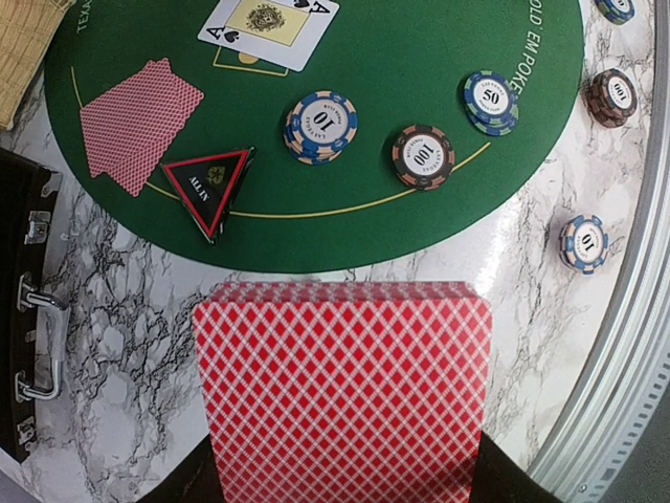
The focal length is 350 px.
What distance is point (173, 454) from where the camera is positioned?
0.795 feet

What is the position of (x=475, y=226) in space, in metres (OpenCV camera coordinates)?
(0.090, -0.021, 0.224)

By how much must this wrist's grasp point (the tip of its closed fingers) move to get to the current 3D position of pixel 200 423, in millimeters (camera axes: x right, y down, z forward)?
(-110, 75, 146)

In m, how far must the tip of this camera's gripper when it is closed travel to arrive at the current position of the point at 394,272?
0.145

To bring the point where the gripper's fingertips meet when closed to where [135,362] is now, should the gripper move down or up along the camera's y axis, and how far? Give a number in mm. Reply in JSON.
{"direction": "down", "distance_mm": 27}

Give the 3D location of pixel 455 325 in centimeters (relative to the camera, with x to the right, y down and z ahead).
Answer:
(2.3, 1.3, 6.7)

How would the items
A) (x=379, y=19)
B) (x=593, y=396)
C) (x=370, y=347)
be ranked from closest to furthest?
(x=370, y=347) → (x=379, y=19) → (x=593, y=396)

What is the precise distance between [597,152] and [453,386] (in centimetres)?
25.6

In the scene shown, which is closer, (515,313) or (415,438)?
(415,438)

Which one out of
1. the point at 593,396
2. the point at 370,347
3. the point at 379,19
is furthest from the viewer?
the point at 593,396

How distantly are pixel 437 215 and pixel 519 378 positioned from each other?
0.461 ft

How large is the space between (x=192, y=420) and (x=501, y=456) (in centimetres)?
24.4

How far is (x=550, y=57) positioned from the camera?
0.210m

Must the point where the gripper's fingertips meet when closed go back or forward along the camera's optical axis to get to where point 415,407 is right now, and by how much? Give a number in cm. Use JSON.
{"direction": "back", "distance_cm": 2.4}

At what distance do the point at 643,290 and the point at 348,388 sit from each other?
0.306 m

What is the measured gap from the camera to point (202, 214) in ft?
0.696

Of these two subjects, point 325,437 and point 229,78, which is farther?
point 229,78

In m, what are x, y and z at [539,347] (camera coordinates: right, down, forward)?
(0.149, 0.067, 0.232)

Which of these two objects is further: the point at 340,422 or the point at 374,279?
the point at 374,279

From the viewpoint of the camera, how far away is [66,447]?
0.245m

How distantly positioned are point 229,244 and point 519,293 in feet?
0.666

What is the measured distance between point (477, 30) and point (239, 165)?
0.197 meters

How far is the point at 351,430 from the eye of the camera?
70mm

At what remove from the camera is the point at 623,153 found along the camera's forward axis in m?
0.218

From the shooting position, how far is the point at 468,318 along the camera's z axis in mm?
67

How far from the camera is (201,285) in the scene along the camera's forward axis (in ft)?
0.751

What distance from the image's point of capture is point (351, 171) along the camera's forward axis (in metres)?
0.220
